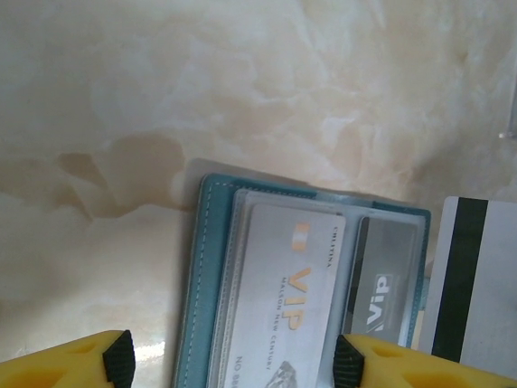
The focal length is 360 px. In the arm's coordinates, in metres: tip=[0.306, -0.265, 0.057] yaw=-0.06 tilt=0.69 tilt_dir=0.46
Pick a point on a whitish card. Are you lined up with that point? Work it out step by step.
Whitish card: at (293, 244)
Spot straight below the gripper: (165, 302)
Error right in the picture ≈ 0.048 m
Error up in the picture ≈ 0.019 m
Picture right, in the arm's axes = (cos(yaw), sin(yaw)) = (cos(-0.06), sin(-0.06)) = (0.998, -0.060)
Picture up, in the arm's axes = (-sin(yaw), cos(yaw)) = (0.060, 0.998)
Move = error right × picture right + error up × picture up = 0.048 × (0.998, -0.060) + 0.019 × (0.060, 0.998) = (0.049, 0.016) m
Target = tip + move = (0.306, -0.265) + (0.049, 0.016) = (0.355, -0.249) m
Distance to move = √(0.049² + 0.016²) = 0.052 m
Lined up (within 0.02 m)? 0.052 ≥ 0.02, so no
